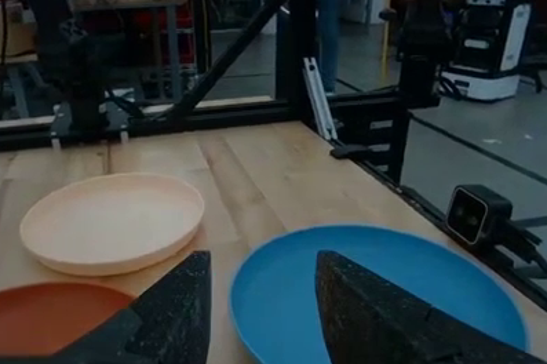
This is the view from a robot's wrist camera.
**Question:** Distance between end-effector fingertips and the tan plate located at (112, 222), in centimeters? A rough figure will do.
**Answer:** ~40cm.

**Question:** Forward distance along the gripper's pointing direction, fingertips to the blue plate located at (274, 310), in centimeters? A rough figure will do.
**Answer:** ~19cm.

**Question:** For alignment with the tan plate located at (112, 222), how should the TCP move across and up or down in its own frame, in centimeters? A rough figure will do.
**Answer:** 14cm left, 14cm down.

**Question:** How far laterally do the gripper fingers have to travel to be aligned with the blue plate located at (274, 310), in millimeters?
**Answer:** 23mm right.

